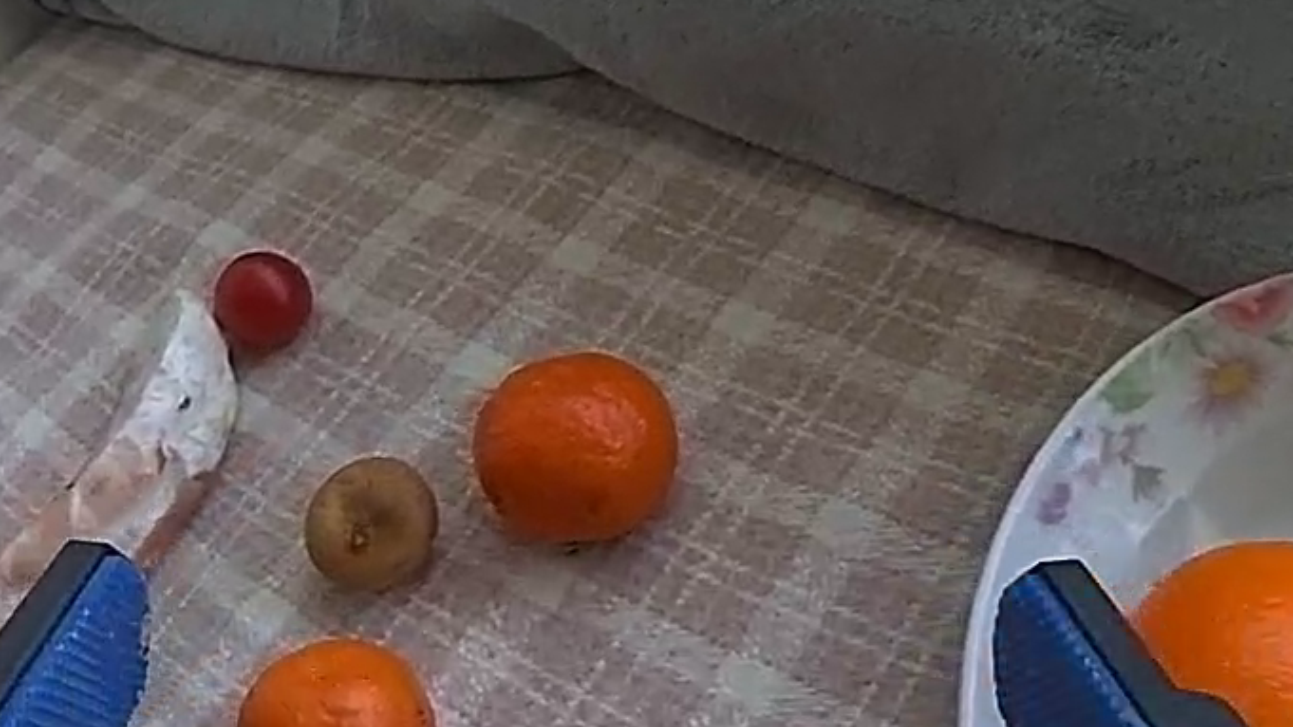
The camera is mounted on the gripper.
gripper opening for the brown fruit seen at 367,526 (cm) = 2.7
